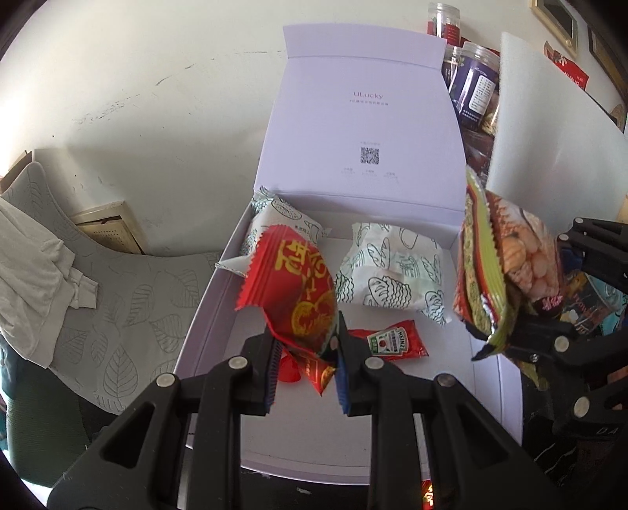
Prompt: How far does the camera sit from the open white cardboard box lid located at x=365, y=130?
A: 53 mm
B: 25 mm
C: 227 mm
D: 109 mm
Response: C

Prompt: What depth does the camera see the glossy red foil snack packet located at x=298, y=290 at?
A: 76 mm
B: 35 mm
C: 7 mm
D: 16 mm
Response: A

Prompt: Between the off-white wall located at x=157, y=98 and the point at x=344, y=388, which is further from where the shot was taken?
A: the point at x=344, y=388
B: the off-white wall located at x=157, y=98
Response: B

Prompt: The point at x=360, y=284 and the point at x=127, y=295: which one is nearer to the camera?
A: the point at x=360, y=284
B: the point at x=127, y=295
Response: A

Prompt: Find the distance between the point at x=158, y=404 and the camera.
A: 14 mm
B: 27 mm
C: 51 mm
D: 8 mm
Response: C

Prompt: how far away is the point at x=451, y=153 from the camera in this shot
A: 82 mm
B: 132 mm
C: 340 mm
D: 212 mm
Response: D

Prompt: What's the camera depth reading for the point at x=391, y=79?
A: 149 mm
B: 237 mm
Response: B

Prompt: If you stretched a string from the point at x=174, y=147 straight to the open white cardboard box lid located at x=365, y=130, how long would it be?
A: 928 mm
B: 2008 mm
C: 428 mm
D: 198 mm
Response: C

